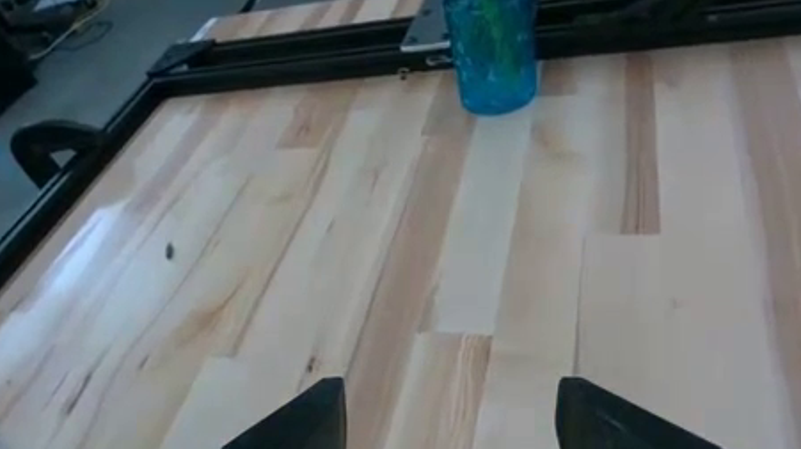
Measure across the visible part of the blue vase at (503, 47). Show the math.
True span ≈ 6.1 cm
Edge pixels: (451, 49), (532, 47)
Apparent span = √((532 - 451)² + (49 - 47)²) = 81 px
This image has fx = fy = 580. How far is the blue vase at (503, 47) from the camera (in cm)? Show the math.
Depth = focal length · true span / apparent span = 580 · 6.1 / 81 = 43.7 cm
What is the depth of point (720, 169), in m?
0.362
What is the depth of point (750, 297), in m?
0.298
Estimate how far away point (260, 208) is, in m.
0.452
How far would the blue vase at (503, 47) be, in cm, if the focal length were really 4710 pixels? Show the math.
Depth = focal length · true span / apparent span = 4710 · 6.1 / 81 = 354.7 cm
